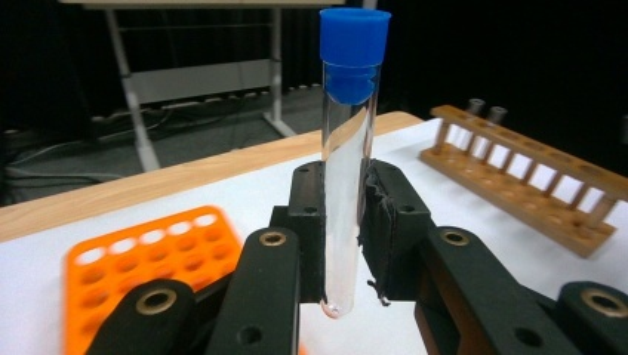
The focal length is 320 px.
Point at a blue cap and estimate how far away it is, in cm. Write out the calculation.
Position in the image: (354, 27)
Edge pixels: (320, 36), (385, 36)
Apparent size = 385 − 320 = 65 px
Actual size ≈ 1.3 cm
Distance = focal length × actual size ÷ apparent size = 320 × 1.3 ÷ 65 = 6.4 cm
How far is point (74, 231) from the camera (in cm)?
32.9
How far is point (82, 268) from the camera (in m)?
0.237
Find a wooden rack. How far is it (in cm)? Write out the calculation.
Position in the image: (573, 225)
Edge pixels: (506, 210), (535, 140)
Apparent size = √((535 − 506)² + (210 − 140)²) = 76 px
Actual size ≈ 9.1 cm
Distance = focal length × actual size ÷ apparent size = 320 × 9.1 ÷ 76 = 38.3 cm
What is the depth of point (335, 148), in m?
0.076
